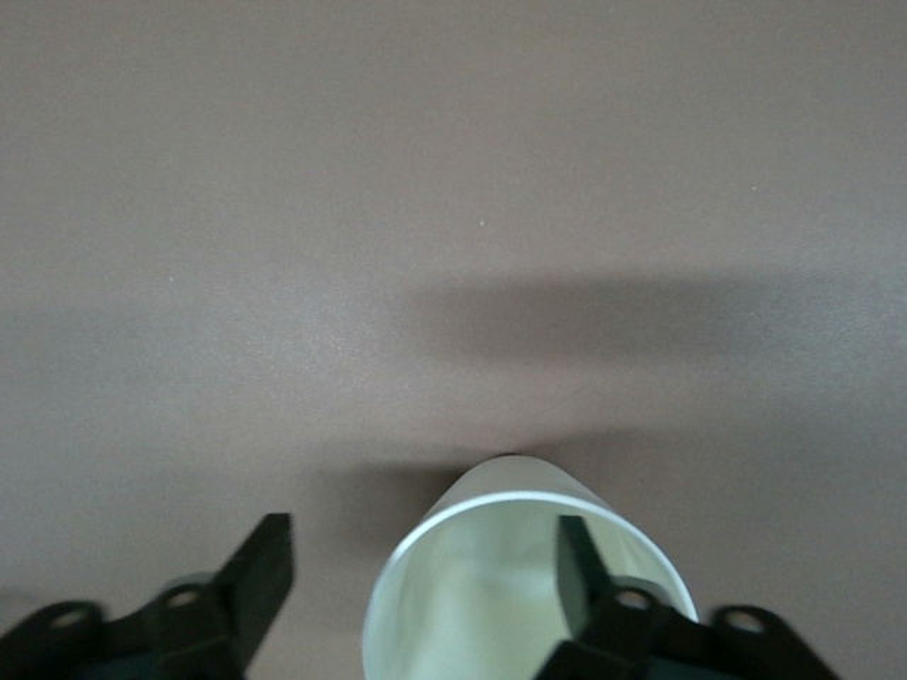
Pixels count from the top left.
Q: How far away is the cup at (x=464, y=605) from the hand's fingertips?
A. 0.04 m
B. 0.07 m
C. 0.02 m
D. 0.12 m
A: A. 0.04 m
